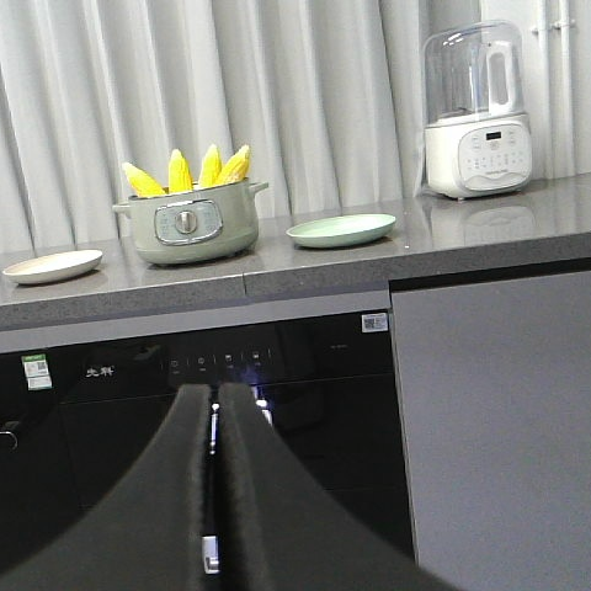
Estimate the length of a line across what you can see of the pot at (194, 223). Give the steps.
Physical size ≈ 12.3 cm
Opposite edges: (189, 192), (200, 260)
Size in pixels = sqrt((200 - 189)^2 + (260 - 192)^2) = 69 px
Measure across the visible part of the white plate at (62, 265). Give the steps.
Physical size ≈ 18.1 cm
Opposite edges: (7, 277), (101, 258)
Size in pixels = sqrt((101 - 7)^2 + (277 - 258)^2) = 96 px
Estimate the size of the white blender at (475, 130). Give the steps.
Physical size ≈ 36.5 cm
Opposite edges: (465, 27), (482, 195)
Size in pixels = sqrt((482 - 465)^2 + (195 - 27)^2) = 169 px
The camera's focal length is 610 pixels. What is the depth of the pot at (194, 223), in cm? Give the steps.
Depth = focal length * physical size / size in pixels = 610 * 12.3 / 69 = 108.7 cm
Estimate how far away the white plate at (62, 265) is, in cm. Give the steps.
Depth = focal length * physical size / size in pixels = 610 * 18.1 / 96 = 115.0 cm
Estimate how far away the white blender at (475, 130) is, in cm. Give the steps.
Depth = focal length * physical size / size in pixels = 610 * 36.5 / 169 = 131.7 cm
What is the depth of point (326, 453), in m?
1.07
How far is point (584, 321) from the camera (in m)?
0.96
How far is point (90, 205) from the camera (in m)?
1.66
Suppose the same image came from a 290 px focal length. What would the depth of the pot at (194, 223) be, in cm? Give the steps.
Depth = focal length * physical size / size in pixels = 290 * 12.3 / 69 = 51.7 cm
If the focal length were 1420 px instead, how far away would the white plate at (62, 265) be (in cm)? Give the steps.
Depth = focal length * physical size / size in pixels = 1420 * 18.1 / 96 = 267.7 cm
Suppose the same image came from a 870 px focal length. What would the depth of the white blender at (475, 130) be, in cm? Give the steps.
Depth = focal length * physical size / size in pixels = 870 * 36.5 / 169 = 187.9 cm
